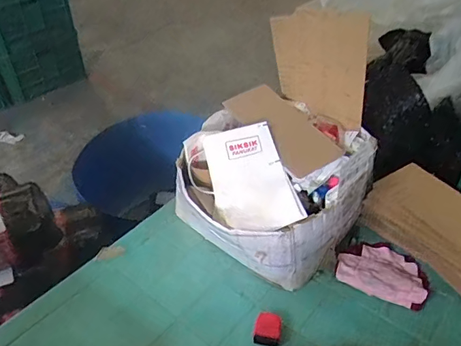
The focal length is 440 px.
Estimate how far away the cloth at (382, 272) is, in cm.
84.6
